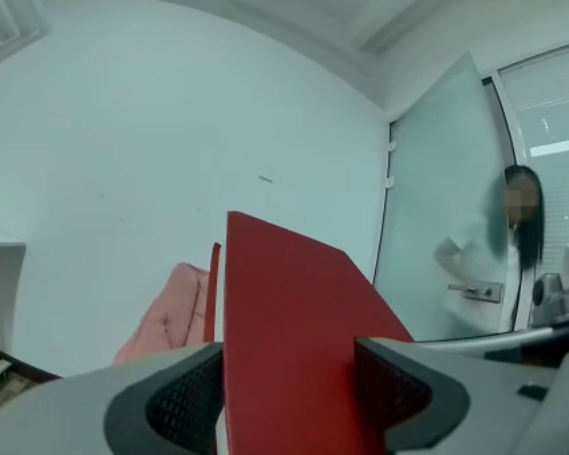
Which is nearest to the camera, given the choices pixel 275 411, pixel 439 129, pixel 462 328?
pixel 275 411

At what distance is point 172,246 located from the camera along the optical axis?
0.870 m

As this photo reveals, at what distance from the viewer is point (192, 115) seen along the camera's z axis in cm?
93.9

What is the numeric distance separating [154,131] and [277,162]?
66.8cm

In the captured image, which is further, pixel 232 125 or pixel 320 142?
pixel 320 142

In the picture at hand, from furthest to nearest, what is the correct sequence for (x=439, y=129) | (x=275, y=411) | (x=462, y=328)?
(x=439, y=129) → (x=462, y=328) → (x=275, y=411)

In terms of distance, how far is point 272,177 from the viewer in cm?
110.0

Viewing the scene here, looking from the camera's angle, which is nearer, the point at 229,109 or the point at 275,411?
the point at 275,411

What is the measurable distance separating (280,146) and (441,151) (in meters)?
1.035

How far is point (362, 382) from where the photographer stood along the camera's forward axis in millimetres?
93

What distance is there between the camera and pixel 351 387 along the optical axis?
0.310ft

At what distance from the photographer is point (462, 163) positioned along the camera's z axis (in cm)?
93.5

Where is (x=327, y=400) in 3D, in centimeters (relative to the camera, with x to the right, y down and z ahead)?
(2.3, 9.2, 8.5)

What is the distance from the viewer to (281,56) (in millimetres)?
1191

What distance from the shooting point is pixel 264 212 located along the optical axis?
1066 millimetres

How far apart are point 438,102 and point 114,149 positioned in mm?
2021

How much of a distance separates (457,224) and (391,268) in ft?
1.615

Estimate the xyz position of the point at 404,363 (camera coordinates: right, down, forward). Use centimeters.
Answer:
(5.4, 6.1, 7.2)

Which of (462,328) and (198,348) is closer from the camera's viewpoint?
(198,348)

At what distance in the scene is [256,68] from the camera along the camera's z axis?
110.5cm

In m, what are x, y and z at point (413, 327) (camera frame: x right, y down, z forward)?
(0.749, 0.577, 0.978)

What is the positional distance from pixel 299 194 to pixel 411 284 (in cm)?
87.0

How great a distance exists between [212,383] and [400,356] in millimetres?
96
